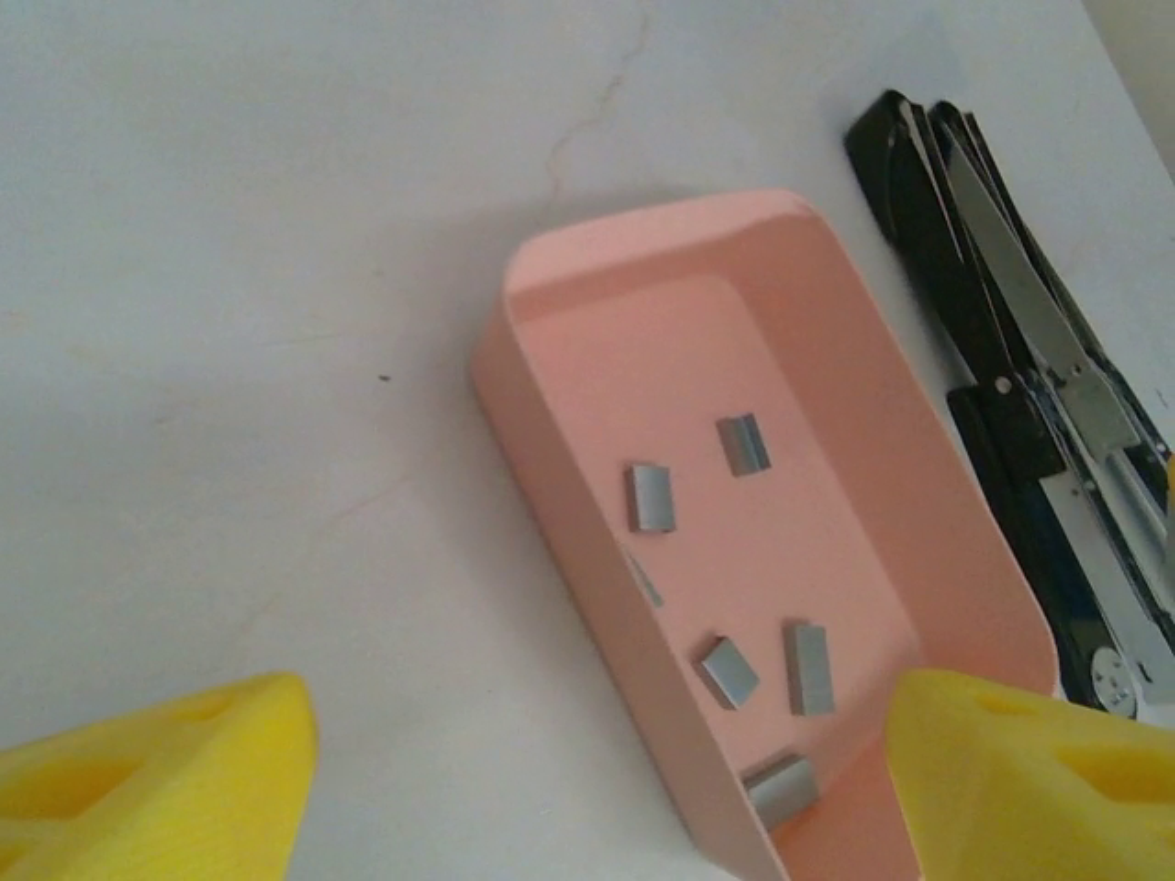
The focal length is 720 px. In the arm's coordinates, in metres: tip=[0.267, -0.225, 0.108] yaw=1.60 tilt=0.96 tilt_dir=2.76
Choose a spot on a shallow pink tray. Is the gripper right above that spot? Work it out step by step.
Shallow pink tray: at (551, 457)
Spot straight below the gripper: (406, 726)
Offset right in the picture ≈ 0.021 m
Offset up in the picture ≈ 0.059 m
Picture right, in the arm's axes = (cos(yaw), sin(yaw)) = (cos(1.60), sin(1.60)) = (-0.029, 1.000)
Picture up, in the arm's axes = (-sin(yaw), cos(yaw)) = (-1.000, -0.029)
Move = offset right × picture right + offset up × picture up = 0.021 × (-0.029, 1.000) + 0.059 × (-1.000, -0.029) = (-0.060, 0.019) m
Goal = tip + move = (0.267, -0.225) + (-0.060, 0.019) = (0.207, -0.206) m
Length of the move = √((-0.060)² + 0.019²) = 0.063 m
Lined up (within 0.02 m)? 0.063 ≥ 0.02, so no
